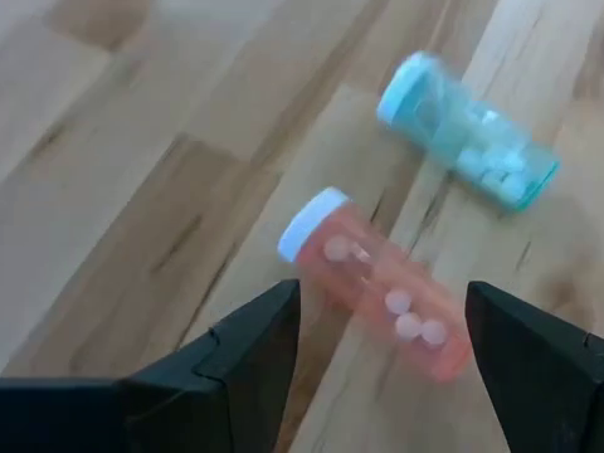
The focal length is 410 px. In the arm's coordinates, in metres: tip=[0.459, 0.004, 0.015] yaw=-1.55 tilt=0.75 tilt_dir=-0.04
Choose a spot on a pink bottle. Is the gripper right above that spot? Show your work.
Pink bottle: pixel (383, 302)
Where the gripper would land: (381, 318)
Gap right in the image ~ 0.000 m
Gap up in the image ~ 0.006 m
Image right, in the arm's axes = (cos(yaw), sin(yaw)) = (cos(-1.55), sin(-1.55)) = (0.021, -1.000)
Image up, in the arm's axes = (-sin(yaw), cos(yaw)) = (1.000, 0.021)
Move = gap right * image right + gap up * image up = 0.000 * (0.021, -1.000) + 0.006 * (1.000, 0.021) = (0.006, 0.000) m
Target = tip + move = (0.459, 0.004) + (0.006, 0.000) = (0.465, 0.004) m
Length of the move = sqrt(0.006**2 + 0.000**2) = 0.006 m
Lined up (within 0.02 m)? 0.006 < 0.02, so yes
